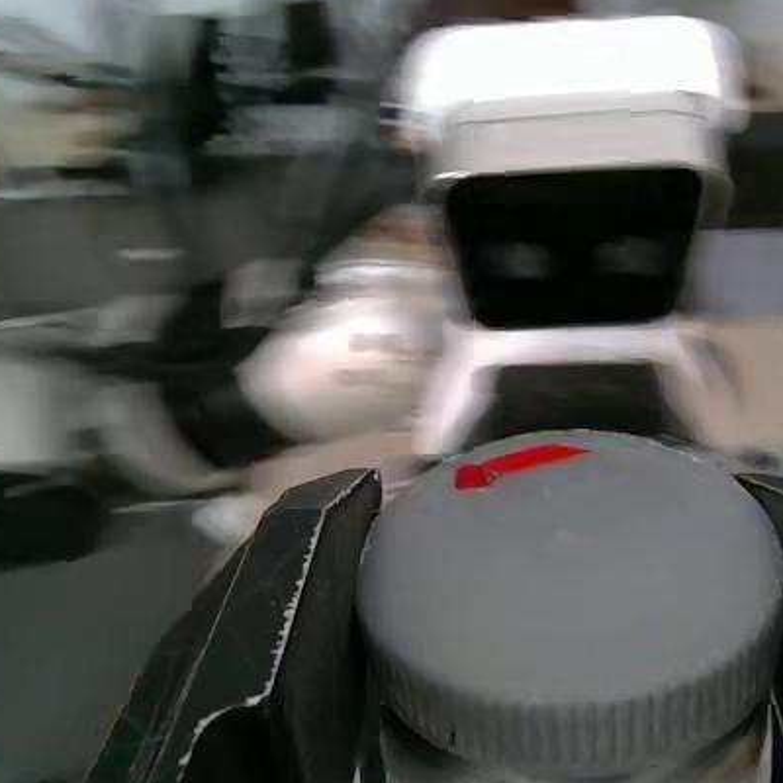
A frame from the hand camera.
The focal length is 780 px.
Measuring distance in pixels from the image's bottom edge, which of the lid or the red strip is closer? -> The lid
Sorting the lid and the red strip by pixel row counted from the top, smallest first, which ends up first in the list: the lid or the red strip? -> The red strip
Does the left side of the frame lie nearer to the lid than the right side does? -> No
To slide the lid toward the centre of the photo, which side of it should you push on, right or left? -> Right
